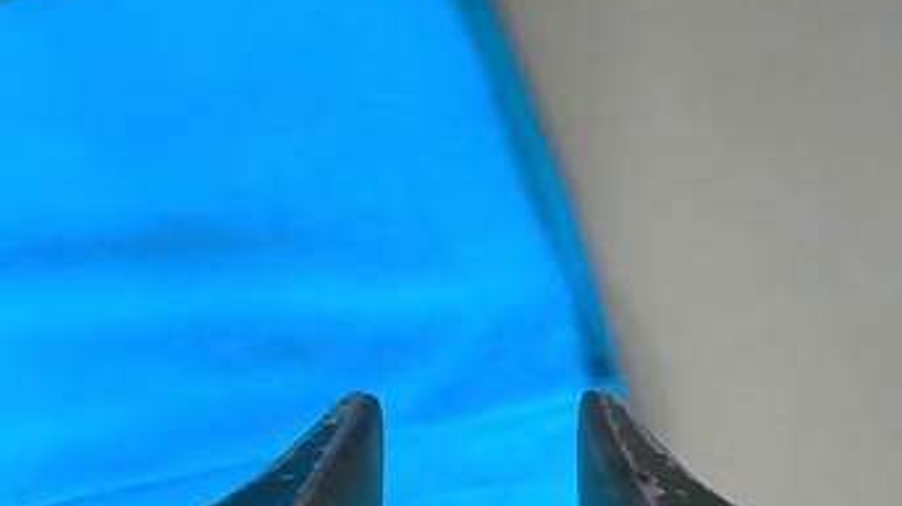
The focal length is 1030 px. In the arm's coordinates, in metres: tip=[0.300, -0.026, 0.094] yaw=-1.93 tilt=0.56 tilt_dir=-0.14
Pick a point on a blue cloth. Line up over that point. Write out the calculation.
Blue cloth: pixel (17, 276)
Where the gripper would land: (531, 250)
Error right in the picture: about -0.119 m
Error up in the picture: about -0.012 m
Picture right, in the arm's axes = (cos(yaw), sin(yaw)) = (cos(-1.93), sin(-1.93)) = (-0.352, -0.936)
Picture up, in the arm's axes = (-sin(yaw), cos(yaw)) = (0.936, -0.352)
Move = error right * picture right + error up * picture up = -0.119 * (-0.352, -0.936) + (-0.012) * (0.936, -0.352) = (0.031, 0.116) m
New position = tip + move = (0.300, -0.026) + (0.031, 0.116) = (0.331, 0.090) m
Distance to move = sqrt(0.031^2 + 0.116^2) = 0.120 m
Lined up before moving (within 0.02 m)? 0.120 >= 0.02, so no
